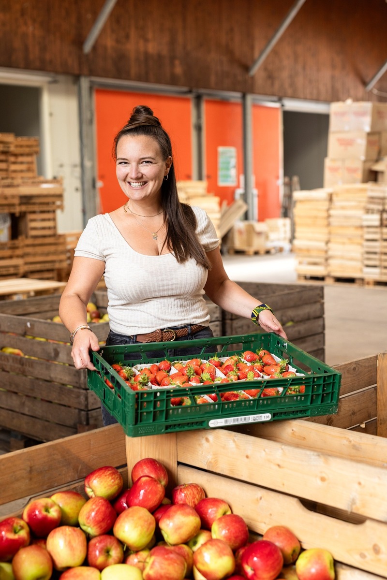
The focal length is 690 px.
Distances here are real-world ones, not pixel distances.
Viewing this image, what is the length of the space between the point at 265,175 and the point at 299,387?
1523 centimetres

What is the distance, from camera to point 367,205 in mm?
10234

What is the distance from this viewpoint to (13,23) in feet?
36.4

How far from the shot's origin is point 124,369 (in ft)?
6.53

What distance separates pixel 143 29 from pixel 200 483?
12.5 meters

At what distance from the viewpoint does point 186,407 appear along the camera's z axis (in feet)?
5.59

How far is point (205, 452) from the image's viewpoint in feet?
6.00

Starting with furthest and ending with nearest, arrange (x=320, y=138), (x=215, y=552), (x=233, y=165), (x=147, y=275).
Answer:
1. (x=320, y=138)
2. (x=233, y=165)
3. (x=147, y=275)
4. (x=215, y=552)

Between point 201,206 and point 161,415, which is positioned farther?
point 201,206

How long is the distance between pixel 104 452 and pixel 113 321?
61cm

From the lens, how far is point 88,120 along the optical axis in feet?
40.8

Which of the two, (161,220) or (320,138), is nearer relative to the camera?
(161,220)

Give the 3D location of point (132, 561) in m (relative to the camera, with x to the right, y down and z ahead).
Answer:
(-0.14, 0.63, 1.61)

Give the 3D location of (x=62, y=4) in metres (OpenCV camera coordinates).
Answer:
(-2.23, -4.87, 11.73)

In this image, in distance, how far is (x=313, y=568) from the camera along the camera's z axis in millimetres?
1533

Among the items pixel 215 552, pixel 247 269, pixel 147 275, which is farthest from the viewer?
pixel 247 269

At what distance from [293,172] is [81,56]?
30.0 feet

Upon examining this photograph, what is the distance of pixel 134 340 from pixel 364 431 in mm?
924

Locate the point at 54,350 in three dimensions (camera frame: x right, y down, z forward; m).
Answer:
(-0.76, 0.33, 3.75)

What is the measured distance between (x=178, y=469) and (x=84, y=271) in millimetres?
770

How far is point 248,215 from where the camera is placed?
1578cm

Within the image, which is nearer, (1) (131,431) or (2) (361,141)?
(1) (131,431)

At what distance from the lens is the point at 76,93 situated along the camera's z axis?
484 inches
